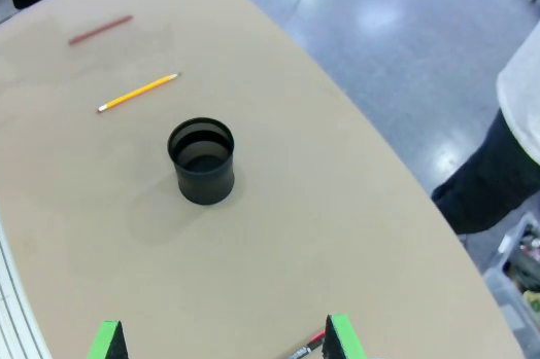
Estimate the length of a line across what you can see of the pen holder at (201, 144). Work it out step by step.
True size ≈ 12.0 cm
Opposite edges: (200, 117), (200, 204)
Size in the image = 204 − 117 = 87 px
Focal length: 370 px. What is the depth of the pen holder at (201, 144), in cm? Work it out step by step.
Depth = focal length × true size / size in the image = 370 × 12.0 / 87 = 51.0 cm
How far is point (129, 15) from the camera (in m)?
0.683
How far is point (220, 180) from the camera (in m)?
0.474
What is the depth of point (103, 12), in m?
0.693
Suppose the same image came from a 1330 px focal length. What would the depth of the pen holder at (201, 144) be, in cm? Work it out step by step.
Depth = focal length × true size / size in the image = 1330 × 12.0 / 87 = 183.4 cm
